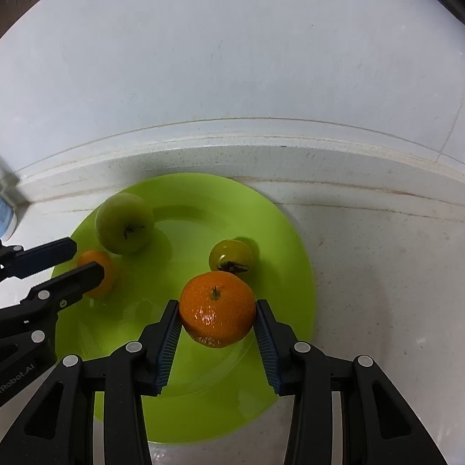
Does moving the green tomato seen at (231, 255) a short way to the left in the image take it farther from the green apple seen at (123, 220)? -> no
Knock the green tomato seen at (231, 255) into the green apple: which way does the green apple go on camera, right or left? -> left
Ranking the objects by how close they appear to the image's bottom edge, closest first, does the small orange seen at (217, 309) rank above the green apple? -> yes
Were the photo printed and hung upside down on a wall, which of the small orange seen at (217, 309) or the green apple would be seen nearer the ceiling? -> the small orange
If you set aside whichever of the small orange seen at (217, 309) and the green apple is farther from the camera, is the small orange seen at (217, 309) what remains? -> yes
